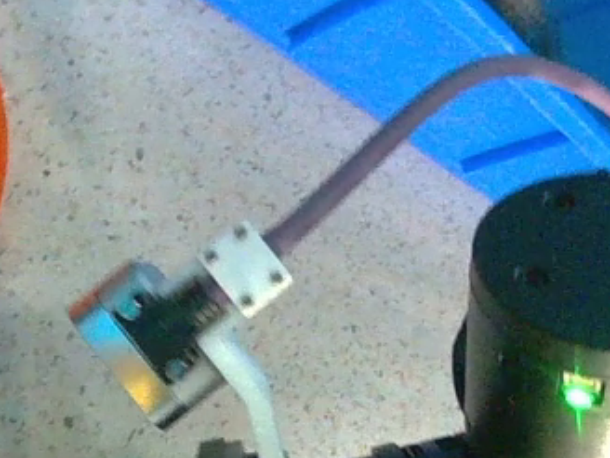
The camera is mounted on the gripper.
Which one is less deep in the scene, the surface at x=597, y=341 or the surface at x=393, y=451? the surface at x=597, y=341
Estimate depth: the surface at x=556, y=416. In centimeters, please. 14 centimetres
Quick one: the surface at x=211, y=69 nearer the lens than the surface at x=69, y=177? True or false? false
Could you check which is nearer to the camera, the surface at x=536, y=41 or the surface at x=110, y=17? the surface at x=110, y=17
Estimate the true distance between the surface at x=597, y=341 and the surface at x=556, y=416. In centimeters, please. 2 centimetres
